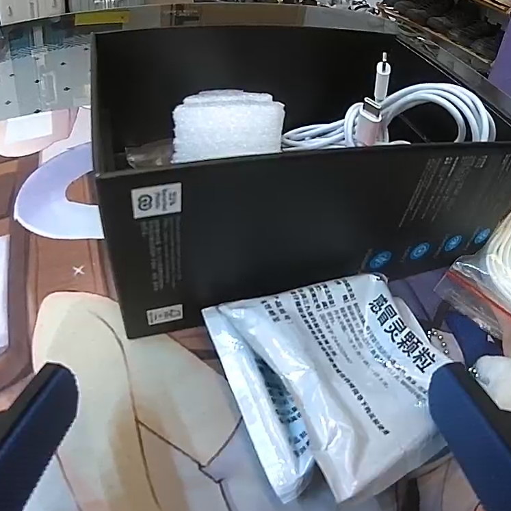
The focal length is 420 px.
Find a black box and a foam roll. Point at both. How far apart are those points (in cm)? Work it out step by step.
Black box: at (194, 235), depth ~ 12.0 cm
Foam roll: at (217, 124), depth ~ 13.4 cm
Difference in the image plane ~ 3.7 cm
Depth difference = 13.4 - 12.0 = 1.4 cm
Straight-line distance = sqrt(difference in the image plane**2 + depth difference**2) = sqrt(3.7**2 + 1.4**2) = 4.0 cm
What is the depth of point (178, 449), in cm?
12.3
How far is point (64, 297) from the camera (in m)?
0.157
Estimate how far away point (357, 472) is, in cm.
10.1
